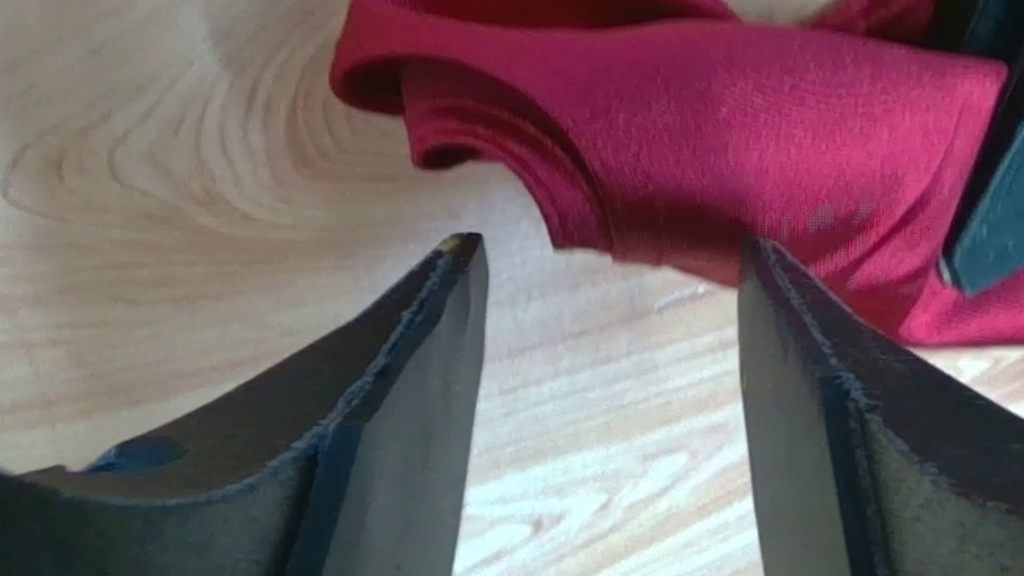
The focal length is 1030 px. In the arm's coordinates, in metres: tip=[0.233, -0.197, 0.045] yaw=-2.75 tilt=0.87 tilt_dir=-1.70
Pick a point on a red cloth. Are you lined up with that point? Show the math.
Red cloth: pixel (697, 129)
Going straight down, the gripper lands at: (575, 250)
Error right in the picture ≈ 0.017 m
Error up in the picture ≈ 0.019 m
Picture right, in the arm's axes = (cos(yaw), sin(yaw)) = (cos(-2.75), sin(-2.75)) = (-0.924, -0.382)
Picture up, in the arm's axes = (-sin(yaw), cos(yaw)) = (0.382, -0.924)
Move = error right * picture right + error up * picture up = 0.017 * (-0.924, -0.382) + 0.019 * (0.382, -0.924) = (-0.008, -0.024) m
Target = tip + move = (0.233, -0.197) + (-0.008, -0.024) = (0.225, -0.221) m
Length of the move = sqrt((-0.008)^2 + (-0.024)^2) = 0.025 m
Lined up (within 0.02 m)? 0.025 >= 0.02, so no
